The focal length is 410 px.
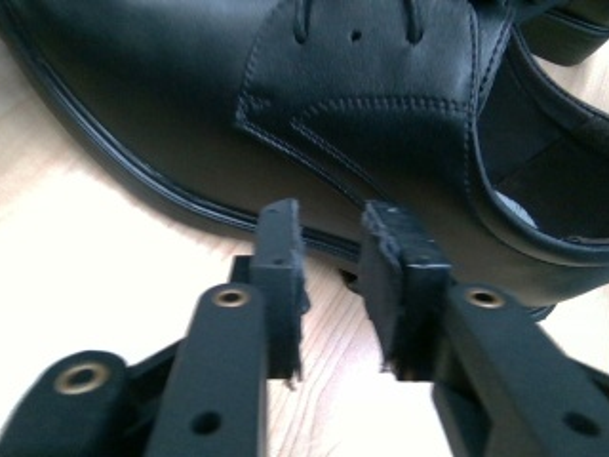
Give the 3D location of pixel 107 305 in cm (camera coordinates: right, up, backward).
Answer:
(-7.4, -2.9, -15.1)

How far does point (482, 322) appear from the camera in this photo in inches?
2.69

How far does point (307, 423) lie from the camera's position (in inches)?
6.36

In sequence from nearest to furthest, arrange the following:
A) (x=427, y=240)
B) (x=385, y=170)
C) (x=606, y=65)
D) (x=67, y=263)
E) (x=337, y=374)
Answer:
(x=427, y=240) < (x=385, y=170) < (x=67, y=263) < (x=337, y=374) < (x=606, y=65)

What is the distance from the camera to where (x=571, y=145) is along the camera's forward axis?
172 millimetres

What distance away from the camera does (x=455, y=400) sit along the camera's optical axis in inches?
2.92

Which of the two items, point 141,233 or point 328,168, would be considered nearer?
point 328,168

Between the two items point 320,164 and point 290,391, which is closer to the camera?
point 320,164

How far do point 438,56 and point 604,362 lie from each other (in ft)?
0.695

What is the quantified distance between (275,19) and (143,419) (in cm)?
11.8

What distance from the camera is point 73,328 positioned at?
0.144 meters

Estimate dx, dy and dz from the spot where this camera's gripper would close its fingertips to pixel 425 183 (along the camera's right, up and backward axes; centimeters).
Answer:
(3.0, 1.5, -1.3)

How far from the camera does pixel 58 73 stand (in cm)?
15.5

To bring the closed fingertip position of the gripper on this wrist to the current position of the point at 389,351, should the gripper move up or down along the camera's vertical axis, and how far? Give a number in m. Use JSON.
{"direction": "down", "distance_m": 0.024}

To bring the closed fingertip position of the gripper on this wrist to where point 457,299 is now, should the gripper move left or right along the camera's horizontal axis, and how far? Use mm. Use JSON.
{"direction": "right", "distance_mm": 22}

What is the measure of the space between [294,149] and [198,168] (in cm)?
4.1

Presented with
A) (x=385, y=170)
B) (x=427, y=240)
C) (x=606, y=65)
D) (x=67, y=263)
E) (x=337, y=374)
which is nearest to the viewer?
(x=427, y=240)

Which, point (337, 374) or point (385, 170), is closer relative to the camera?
point (385, 170)

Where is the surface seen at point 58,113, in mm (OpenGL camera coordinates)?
(-99, 46, -162)

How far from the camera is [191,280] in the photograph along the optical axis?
0.167 metres

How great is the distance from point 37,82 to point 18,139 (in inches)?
0.96

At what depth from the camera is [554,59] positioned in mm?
344

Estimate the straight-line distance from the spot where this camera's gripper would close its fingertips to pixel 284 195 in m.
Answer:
0.044

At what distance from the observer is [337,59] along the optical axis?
125 millimetres

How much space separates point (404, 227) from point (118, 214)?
12.2 cm

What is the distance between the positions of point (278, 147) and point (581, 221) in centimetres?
12.7

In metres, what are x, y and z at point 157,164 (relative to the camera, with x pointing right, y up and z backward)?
(-0.058, 0.025, -0.161)
